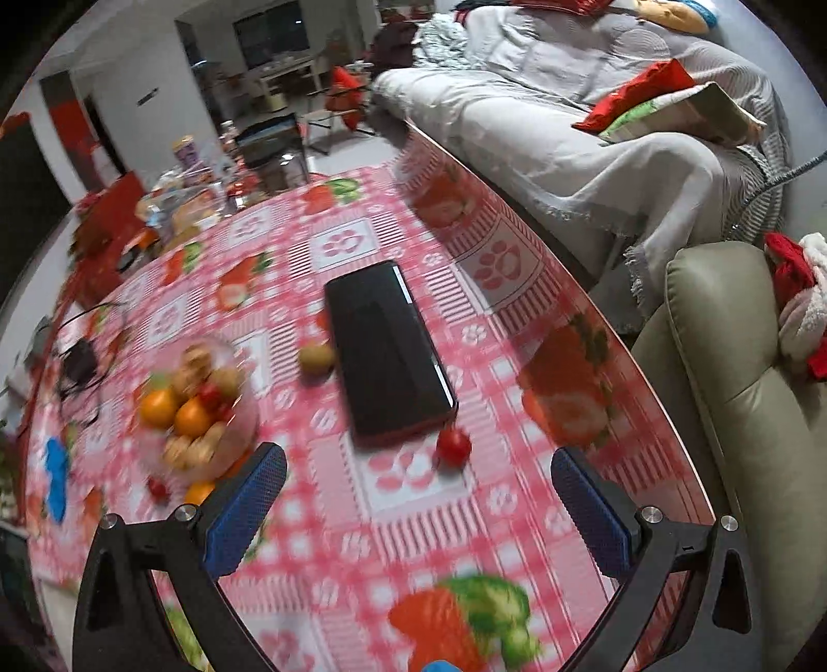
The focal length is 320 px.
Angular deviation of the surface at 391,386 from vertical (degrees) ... 88
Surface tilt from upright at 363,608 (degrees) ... 90
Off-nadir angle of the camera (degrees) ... 35
